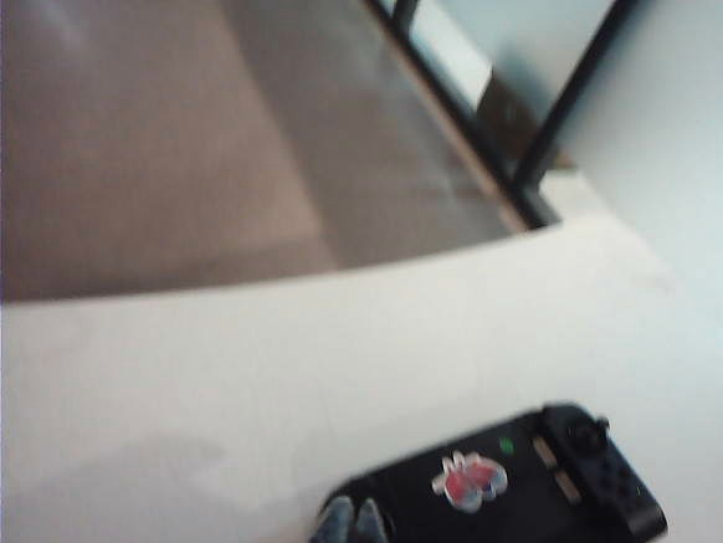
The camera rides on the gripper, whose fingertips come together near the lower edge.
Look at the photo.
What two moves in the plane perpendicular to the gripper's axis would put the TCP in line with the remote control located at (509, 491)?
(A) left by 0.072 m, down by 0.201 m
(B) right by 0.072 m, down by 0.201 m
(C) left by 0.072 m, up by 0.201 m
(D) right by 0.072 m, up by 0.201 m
(B) right by 0.072 m, down by 0.201 m
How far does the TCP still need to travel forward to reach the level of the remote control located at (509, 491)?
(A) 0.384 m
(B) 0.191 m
(B) 0.191 m
